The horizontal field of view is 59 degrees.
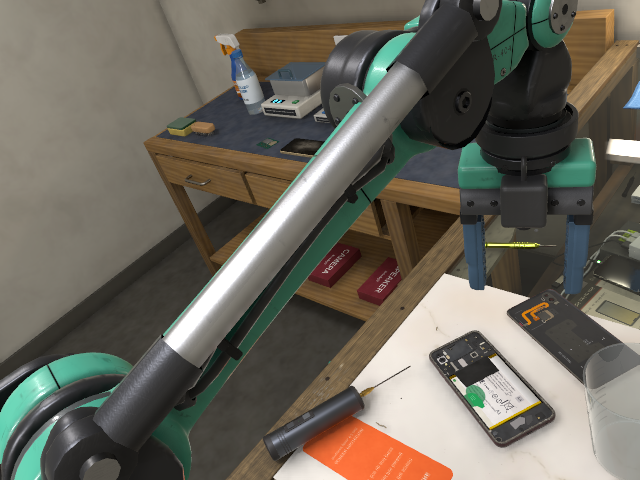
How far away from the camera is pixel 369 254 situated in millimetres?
1906

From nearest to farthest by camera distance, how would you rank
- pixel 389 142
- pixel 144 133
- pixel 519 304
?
pixel 389 142
pixel 519 304
pixel 144 133

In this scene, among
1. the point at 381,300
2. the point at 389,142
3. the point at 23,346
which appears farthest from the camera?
the point at 23,346

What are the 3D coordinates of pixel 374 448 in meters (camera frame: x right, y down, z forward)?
(0.062, 0.236, 0.638)

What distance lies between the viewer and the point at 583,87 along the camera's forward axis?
116.6cm

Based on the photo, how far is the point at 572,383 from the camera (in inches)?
24.92

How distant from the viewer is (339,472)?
2.057 feet

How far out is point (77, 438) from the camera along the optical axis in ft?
0.53

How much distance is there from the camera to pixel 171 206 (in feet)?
8.77

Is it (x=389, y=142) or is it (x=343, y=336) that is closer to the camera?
(x=389, y=142)

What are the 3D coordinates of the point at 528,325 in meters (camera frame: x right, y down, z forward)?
(0.264, 0.108, 0.714)

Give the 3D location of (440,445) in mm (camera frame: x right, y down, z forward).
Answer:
(132, 225, 619)

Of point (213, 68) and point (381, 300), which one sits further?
point (213, 68)

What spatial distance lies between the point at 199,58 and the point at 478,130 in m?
2.43

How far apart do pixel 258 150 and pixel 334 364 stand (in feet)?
3.15

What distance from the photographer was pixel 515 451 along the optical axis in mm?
589

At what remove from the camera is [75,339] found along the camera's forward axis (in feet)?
7.79

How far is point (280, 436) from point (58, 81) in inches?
78.72

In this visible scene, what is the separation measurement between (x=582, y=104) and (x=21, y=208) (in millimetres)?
1994

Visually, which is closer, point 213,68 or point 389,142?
point 389,142

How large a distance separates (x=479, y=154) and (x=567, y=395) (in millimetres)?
391

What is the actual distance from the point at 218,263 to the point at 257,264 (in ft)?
6.60

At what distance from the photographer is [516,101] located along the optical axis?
308 mm
